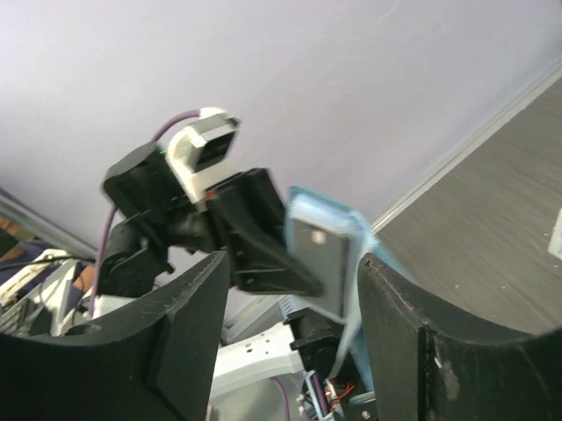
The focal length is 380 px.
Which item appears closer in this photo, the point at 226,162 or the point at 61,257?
the point at 226,162

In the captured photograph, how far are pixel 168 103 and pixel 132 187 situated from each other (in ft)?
1.108

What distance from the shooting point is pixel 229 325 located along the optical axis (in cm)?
92.5

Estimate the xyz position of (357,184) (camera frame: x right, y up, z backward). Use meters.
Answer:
(0.170, 0.057, -0.830)

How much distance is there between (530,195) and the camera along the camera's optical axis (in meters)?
0.592

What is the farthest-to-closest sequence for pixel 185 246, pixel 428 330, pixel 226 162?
pixel 185 246 → pixel 226 162 → pixel 428 330

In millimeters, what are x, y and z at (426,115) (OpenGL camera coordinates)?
(306, 200, -785)

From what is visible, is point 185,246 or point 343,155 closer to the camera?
point 185,246

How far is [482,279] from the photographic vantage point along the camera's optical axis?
563mm

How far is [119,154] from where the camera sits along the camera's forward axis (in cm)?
68.8

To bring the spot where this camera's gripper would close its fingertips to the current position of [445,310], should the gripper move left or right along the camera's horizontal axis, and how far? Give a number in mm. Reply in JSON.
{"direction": "right", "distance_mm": 34}

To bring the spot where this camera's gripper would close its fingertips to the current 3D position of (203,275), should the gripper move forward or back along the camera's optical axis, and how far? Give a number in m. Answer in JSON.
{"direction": "back", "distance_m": 0.035}

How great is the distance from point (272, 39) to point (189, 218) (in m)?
0.415

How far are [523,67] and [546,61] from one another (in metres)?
0.056

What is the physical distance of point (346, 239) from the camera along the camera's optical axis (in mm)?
276

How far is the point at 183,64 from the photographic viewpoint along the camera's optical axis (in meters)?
0.640

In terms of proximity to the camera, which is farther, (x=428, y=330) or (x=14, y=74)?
(x=14, y=74)

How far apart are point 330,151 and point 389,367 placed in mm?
704

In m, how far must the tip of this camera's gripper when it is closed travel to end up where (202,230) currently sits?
0.213

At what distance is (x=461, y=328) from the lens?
73mm

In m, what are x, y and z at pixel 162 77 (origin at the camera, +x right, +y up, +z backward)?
(-0.197, 0.222, -0.643)

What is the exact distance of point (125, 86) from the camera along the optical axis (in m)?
0.637

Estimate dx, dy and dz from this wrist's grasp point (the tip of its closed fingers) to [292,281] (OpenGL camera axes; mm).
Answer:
(6, -40, -171)

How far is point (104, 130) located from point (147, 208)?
351 millimetres

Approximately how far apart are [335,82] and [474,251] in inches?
15.31

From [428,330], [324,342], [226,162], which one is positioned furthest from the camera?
[324,342]

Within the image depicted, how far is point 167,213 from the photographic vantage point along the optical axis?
0.391m
